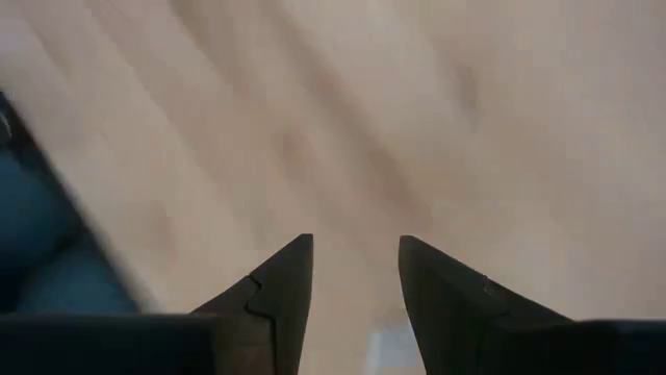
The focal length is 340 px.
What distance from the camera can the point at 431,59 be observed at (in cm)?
16.0

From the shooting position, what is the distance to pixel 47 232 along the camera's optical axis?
0.830ft

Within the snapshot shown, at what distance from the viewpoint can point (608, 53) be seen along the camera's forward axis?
5.51 inches

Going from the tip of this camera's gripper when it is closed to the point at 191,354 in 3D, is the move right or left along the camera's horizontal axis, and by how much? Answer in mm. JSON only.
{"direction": "left", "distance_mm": 25}

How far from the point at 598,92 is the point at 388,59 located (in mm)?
92

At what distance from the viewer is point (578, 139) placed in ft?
0.482

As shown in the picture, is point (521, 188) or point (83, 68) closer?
point (521, 188)

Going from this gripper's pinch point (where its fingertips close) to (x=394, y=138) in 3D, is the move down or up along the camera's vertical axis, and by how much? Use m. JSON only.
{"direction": "up", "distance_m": 0.044}

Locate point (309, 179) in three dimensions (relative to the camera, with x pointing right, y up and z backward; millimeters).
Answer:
(-11, 5, -186)

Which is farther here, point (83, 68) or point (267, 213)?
point (83, 68)

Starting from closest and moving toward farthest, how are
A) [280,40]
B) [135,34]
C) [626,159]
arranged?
[626,159]
[280,40]
[135,34]

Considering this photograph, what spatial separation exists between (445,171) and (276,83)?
0.330ft

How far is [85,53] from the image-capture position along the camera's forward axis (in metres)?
0.219

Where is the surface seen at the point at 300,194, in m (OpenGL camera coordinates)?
(-0.017, -0.003, -0.189)

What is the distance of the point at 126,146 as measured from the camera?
22.0 centimetres

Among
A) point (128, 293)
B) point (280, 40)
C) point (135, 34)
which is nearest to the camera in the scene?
point (280, 40)

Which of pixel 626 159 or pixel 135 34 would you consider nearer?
pixel 626 159

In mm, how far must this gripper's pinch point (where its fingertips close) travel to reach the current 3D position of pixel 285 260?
33

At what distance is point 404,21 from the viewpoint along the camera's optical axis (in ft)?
0.528

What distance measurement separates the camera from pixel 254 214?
0.653 feet

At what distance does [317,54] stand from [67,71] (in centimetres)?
17.8

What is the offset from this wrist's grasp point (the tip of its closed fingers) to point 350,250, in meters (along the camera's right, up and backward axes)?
(0.000, -0.015, -0.076)

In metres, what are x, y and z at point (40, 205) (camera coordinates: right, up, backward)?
(-0.217, -0.012, -0.251)

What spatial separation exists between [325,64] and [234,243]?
0.382 ft

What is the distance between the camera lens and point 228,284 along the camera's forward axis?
0.694 feet

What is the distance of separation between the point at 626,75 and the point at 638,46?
0.038 ft

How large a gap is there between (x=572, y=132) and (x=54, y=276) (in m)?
0.349
